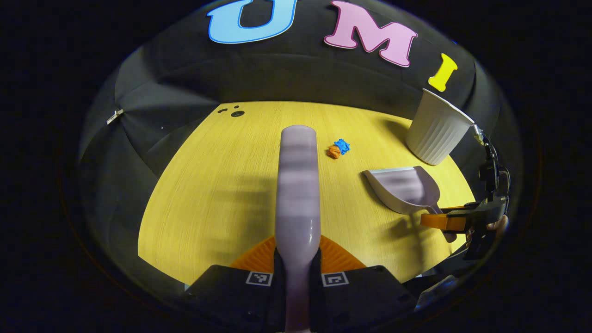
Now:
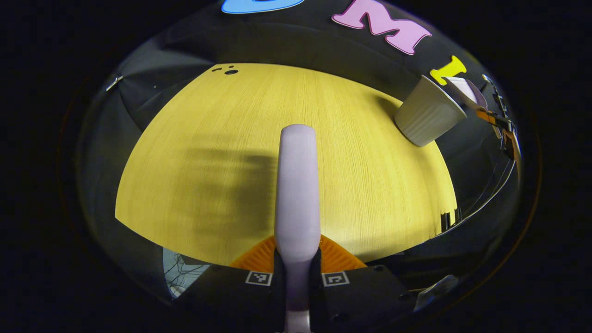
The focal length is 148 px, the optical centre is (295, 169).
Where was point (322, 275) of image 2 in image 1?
on the gripper
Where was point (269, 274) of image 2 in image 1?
on the gripper
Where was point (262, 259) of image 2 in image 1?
on the gripper
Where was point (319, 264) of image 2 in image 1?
on the gripper
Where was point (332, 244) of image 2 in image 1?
on the gripper
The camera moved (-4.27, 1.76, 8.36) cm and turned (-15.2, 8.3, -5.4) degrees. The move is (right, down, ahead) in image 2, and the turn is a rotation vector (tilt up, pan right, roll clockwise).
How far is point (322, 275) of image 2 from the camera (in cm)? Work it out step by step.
Same point in image 1: it moves with the camera, so can't triangulate
Depth ≈ 6.4 cm
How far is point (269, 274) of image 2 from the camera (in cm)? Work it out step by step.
Same point in image 1: it moves with the camera, so can't triangulate
Depth ≈ 6.5 cm
